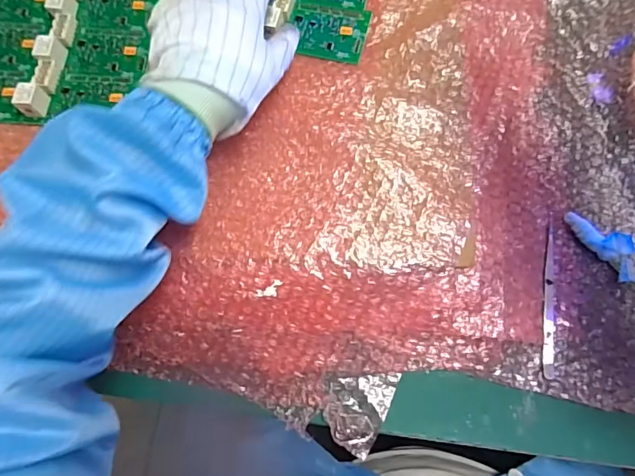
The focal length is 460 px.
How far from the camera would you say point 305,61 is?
0.426m

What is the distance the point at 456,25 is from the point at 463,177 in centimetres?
16.0

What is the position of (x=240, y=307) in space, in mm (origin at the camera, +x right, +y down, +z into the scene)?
(-60, 54, 362)

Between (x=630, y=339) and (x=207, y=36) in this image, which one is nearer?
(x=207, y=36)

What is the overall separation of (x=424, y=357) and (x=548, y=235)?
0.500 feet

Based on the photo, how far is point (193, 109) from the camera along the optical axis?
311 millimetres

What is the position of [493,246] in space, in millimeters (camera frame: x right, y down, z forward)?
(145, 7, 373)

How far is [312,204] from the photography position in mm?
376

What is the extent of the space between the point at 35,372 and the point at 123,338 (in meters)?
0.128

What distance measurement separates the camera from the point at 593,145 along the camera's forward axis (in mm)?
416

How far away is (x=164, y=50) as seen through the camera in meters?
0.337

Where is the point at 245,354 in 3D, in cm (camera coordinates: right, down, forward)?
(-5.7, 9.3, 37.1)

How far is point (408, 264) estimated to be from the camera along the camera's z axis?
355mm

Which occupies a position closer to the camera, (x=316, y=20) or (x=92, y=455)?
(x=92, y=455)

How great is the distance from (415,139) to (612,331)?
8.99 inches

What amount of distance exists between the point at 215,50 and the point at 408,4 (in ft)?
0.725

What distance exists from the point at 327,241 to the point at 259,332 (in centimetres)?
9.0

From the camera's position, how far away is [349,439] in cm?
35.3

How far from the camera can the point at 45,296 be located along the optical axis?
24.6cm

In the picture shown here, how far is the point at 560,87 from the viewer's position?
1.421 ft

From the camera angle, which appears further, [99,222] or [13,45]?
[13,45]

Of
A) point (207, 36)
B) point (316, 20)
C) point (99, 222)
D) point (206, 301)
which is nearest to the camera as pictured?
point (99, 222)

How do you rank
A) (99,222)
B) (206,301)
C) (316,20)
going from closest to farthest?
(99,222)
(206,301)
(316,20)
